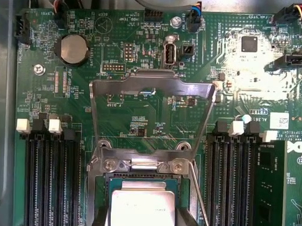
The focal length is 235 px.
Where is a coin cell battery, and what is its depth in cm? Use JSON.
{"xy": [73, 49], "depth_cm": 16.0}
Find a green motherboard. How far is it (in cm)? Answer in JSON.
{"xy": [214, 49], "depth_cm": 16.4}
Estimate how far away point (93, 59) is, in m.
0.17
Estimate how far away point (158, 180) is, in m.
0.16
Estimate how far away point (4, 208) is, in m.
0.16
